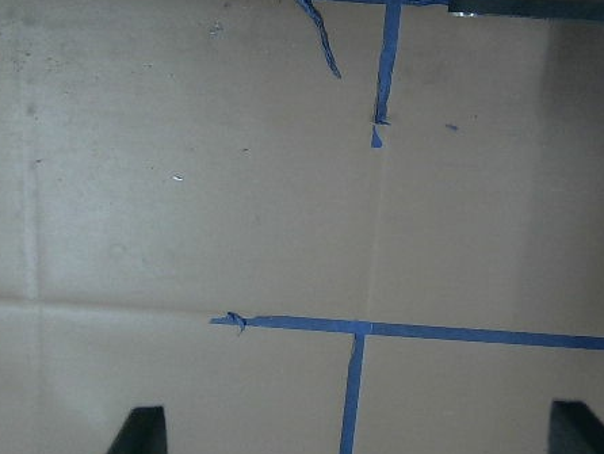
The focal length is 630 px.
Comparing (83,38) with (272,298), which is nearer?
(83,38)

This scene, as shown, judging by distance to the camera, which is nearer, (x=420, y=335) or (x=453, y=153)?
(x=453, y=153)

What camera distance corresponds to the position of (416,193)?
1.485 ft

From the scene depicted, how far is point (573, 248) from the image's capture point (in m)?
0.463

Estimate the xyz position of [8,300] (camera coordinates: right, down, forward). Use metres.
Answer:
(-0.221, 0.055, 0.481)

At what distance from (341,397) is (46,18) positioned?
0.352 meters

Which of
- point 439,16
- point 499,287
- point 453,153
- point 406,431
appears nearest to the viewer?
point 439,16

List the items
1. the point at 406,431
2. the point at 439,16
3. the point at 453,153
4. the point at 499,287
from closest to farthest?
the point at 439,16
the point at 453,153
the point at 499,287
the point at 406,431

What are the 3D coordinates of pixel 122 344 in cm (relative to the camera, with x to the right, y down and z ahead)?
(-13.8, 9.0, 49.1)

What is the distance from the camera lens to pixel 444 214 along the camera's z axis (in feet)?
1.499

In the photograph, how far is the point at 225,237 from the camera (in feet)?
1.523

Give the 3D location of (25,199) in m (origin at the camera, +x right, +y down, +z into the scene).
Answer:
(-0.201, -0.020, 0.458)

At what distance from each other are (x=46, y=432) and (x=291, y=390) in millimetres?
200

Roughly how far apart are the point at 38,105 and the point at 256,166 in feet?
0.517

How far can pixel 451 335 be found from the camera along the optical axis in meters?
0.485

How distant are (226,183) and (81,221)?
0.111 meters

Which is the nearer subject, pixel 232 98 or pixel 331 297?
pixel 232 98

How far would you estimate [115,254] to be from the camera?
47.0 centimetres

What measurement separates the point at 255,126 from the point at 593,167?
0.242 metres

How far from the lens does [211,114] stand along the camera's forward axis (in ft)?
1.437

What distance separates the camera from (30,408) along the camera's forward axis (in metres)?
0.509

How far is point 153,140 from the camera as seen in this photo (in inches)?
17.48

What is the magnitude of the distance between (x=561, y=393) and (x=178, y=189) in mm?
334
